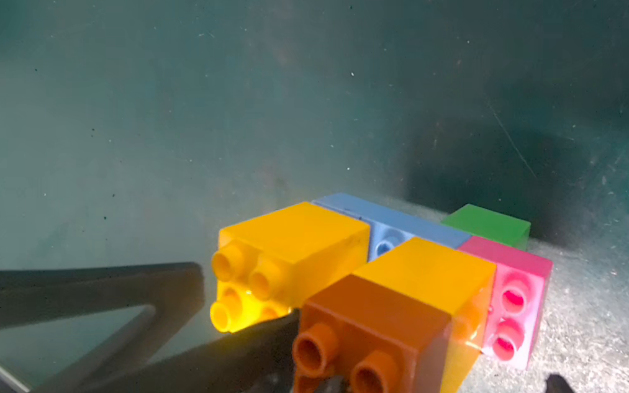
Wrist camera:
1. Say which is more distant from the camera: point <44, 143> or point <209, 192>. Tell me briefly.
I'd go with point <44, 143>.
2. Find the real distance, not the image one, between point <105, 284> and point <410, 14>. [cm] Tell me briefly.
About 15.0 cm, straight-line.
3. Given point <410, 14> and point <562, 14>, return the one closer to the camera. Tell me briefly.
It looks like point <562, 14> is nearer.
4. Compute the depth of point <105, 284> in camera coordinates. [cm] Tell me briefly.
13.9 cm or so.
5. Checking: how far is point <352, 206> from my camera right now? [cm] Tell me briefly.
It's roughly 15.5 cm from the lens.
